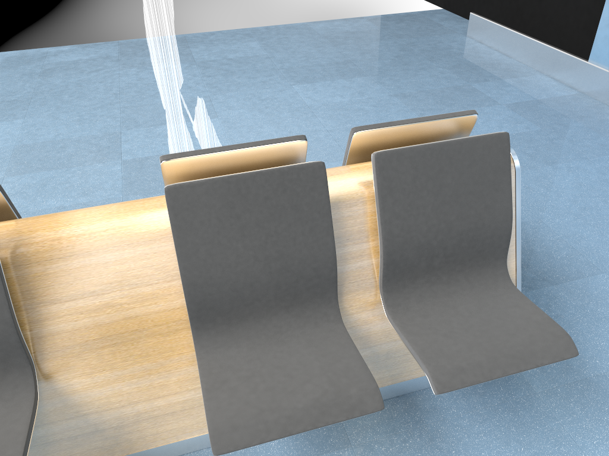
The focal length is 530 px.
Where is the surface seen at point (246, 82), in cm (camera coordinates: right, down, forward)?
(-52, -132, 477)

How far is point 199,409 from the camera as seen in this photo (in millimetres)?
1783

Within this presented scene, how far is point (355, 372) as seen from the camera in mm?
1568

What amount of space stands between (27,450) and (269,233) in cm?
88

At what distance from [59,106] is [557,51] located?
14.1 feet

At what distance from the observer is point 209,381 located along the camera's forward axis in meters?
1.57

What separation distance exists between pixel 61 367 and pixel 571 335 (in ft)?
6.42

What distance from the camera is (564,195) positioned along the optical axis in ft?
10.2

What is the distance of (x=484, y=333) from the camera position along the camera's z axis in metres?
1.69

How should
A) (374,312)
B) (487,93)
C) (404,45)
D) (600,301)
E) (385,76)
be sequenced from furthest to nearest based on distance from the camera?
(404,45) → (385,76) → (487,93) → (600,301) → (374,312)

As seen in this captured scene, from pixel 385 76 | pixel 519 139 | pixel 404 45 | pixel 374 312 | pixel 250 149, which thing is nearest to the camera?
pixel 250 149

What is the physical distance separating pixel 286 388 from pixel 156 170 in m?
2.31

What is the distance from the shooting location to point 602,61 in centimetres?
419

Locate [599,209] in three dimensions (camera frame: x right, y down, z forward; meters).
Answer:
(1.66, -0.10, 2.97)

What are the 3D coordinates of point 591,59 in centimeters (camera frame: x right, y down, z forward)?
(234, -138, 429)

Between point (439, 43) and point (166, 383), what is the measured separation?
5.00 m

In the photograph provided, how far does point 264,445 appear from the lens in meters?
1.82

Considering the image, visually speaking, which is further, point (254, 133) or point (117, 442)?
point (254, 133)

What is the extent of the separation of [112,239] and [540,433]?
1581 mm

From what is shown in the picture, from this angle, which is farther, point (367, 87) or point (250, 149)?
point (367, 87)

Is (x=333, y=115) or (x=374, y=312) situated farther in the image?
(x=333, y=115)

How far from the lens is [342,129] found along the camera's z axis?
12.8ft

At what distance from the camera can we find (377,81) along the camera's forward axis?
4744 mm
